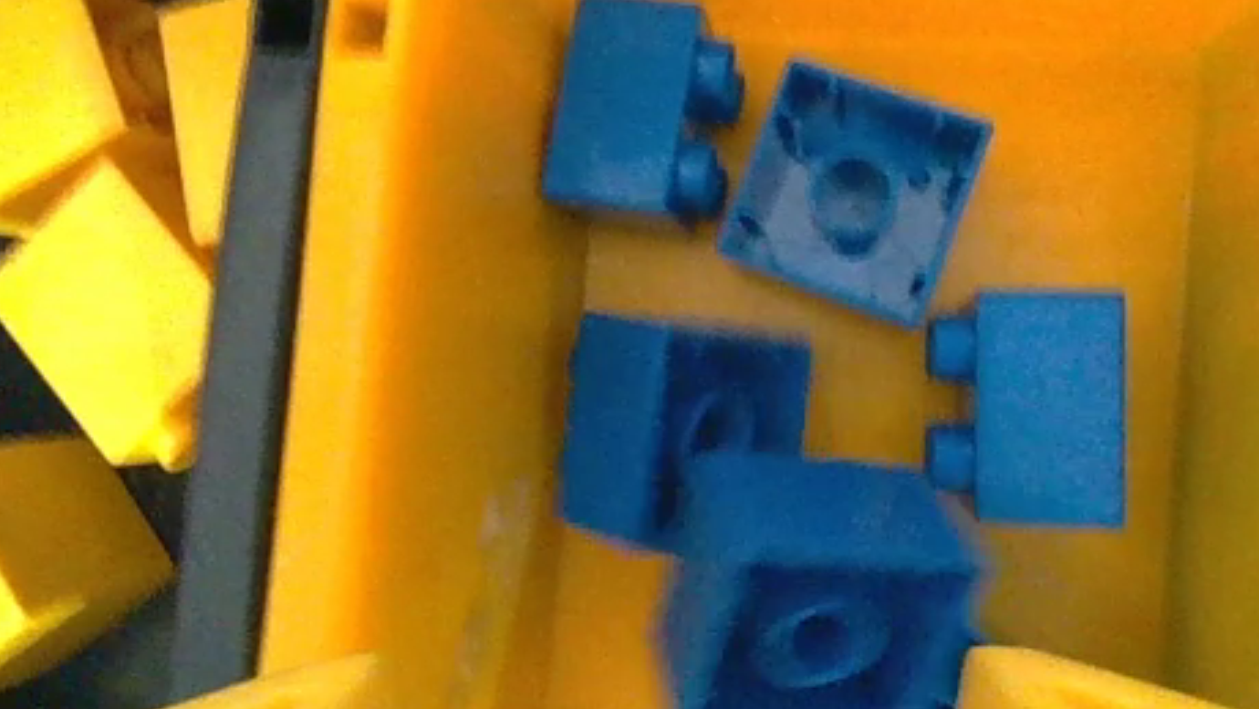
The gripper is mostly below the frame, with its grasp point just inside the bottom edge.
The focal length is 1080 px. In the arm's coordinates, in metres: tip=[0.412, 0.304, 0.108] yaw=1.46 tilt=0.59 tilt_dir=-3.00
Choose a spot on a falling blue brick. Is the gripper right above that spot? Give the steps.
Falling blue brick: pixel (825, 644)
Spot straight below the gripper: (720, 640)
Error right in the image: about 0.011 m
Error up in the image: about -0.002 m
Image right, in the arm's axes = (cos(yaw), sin(yaw)) = (cos(1.46), sin(1.46)) = (0.111, 0.994)
Image up, in the arm's axes = (-sin(yaw), cos(yaw)) = (-0.994, 0.111)
Move = error right * image right + error up * image up = 0.011 * (0.111, 0.994) + (-0.002) * (-0.994, 0.111) = (0.003, 0.011) m
Goal = tip + move = (0.412, 0.304) + (0.003, 0.011) = (0.415, 0.315) m
Distance to move = sqrt(0.003^2 + 0.011^2) = 0.011 m
Lined up (within 0.02 m)? 0.011 < 0.02, so yes
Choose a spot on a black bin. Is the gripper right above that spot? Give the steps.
Black bin: pixel (266, 190)
Spot straight below the gripper: (720, 640)
Error right in the image: about -0.047 m
Error up in the image: about 0.050 m
Image right, in the arm's axes = (cos(yaw), sin(yaw)) = (cos(1.46), sin(1.46)) = (0.111, 0.994)
Image up, in the arm's axes = (-sin(yaw), cos(yaw)) = (-0.994, 0.111)
Move = error right * image right + error up * image up = -0.047 * (0.111, 0.994) + 0.050 * (-0.994, 0.111) = (-0.055, -0.041) m
Goal = tip + move = (0.412, 0.304) + (-0.055, -0.041) = (0.357, 0.263) m
Distance to move = sqrt((-0.055)^2 + (-0.041)^2) = 0.069 m
Lined up (within 0.02 m)? 0.069 >= 0.02, so no
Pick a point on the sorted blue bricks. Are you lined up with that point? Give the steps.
Sorted blue bricks: pixel (852, 190)
Spot straight below the gripper: (720, 640)
Error right in the image: about 0.016 m
Error up in the image: about 0.058 m
Image right, in the arm's axes = (cos(yaw), sin(yaw)) = (cos(1.46), sin(1.46)) = (0.111, 0.994)
Image up, in the arm's axes = (-sin(yaw), cos(yaw)) = (-0.994, 0.111)
Move = error right * image right + error up * image up = 0.016 * (0.111, 0.994) + 0.058 * (-0.994, 0.111) = (-0.056, 0.022) m
Goal = tip + move = (0.412, 0.304) + (-0.056, 0.022) = (0.356, 0.326) m
Distance to move = sqrt((-0.056)^2 + 0.022^2) = 0.060 m
Lined up (within 0.02 m)? 0.060 >= 0.02, so no
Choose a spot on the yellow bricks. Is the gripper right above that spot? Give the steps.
Yellow bricks: pixel (4, 91)
Spot straight below the gripper: (720, 640)
Error right in the image: about -0.121 m
Error up in the image: about 0.080 m
Image right, in the arm's axes = (cos(yaw), sin(yaw)) = (cos(1.46), sin(1.46)) = (0.111, 0.994)
Image up, in the arm's axes = (-sin(yaw), cos(yaw)) = (-0.994, 0.111)
Move = error right * image right + error up * image up = -0.121 * (0.111, 0.994) + 0.080 * (-0.994, 0.111) = (-0.093, -0.111) m
Goal = tip + move = (0.412, 0.304) + (-0.093, -0.111) = (0.319, 0.193) m
Distance to move = sqrt((-0.093)^2 + (-0.111)^2) = 0.145 m
Lined up (within 0.02 m)? 0.145 >= 0.02, so no
